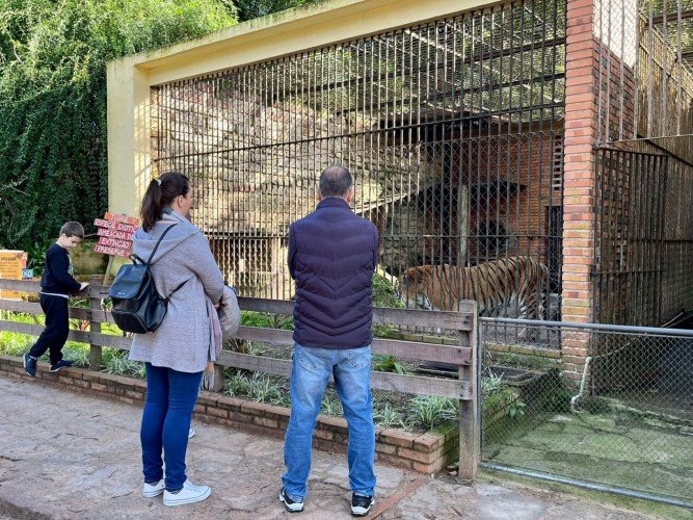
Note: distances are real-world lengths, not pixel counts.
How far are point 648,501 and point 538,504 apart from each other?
26.5 inches

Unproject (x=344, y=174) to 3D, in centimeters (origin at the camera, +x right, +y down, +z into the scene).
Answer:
(-1, -48, 358)

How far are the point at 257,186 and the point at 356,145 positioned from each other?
1896 millimetres

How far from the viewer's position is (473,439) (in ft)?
13.9

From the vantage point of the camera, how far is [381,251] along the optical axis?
9.43 metres

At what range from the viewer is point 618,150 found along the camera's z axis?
6.36 meters

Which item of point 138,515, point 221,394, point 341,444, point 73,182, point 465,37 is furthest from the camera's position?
point 73,182

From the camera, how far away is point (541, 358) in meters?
6.39

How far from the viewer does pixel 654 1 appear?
7526mm

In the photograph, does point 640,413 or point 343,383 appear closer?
point 343,383

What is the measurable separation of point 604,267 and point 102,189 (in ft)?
27.3

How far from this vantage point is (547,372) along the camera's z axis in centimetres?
606

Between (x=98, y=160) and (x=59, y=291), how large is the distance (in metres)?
5.68

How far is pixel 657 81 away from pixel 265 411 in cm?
676

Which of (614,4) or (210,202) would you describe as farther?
(210,202)

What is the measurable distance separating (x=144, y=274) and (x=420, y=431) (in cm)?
224

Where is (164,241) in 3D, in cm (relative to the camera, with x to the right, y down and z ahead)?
(-103, -10, 356)

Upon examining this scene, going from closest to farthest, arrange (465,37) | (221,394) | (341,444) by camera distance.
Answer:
(341,444)
(221,394)
(465,37)

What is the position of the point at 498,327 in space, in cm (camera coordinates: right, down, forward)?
(180, 80, 757)

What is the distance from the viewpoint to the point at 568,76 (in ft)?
20.3

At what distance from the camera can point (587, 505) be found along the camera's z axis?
150 inches

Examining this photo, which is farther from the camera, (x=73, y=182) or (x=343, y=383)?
(x=73, y=182)

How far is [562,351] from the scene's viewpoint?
6240 mm
